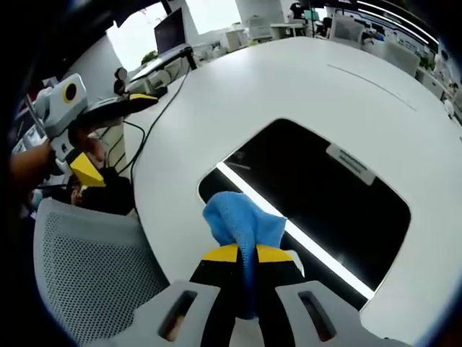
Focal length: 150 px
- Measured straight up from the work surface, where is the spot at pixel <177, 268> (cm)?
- Its height is 0.0 cm.
